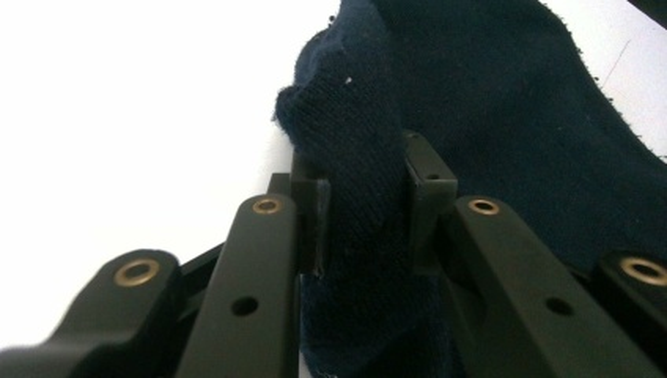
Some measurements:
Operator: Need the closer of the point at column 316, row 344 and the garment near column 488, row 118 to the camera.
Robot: point at column 316, row 344
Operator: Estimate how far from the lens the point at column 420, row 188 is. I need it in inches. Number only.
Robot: 3.4
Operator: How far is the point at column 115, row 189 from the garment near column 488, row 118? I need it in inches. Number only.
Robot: 7.0
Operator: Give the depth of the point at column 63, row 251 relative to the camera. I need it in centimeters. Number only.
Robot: 12.0
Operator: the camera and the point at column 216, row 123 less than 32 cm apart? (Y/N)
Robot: Y
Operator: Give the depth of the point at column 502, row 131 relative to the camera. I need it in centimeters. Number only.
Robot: 18.2
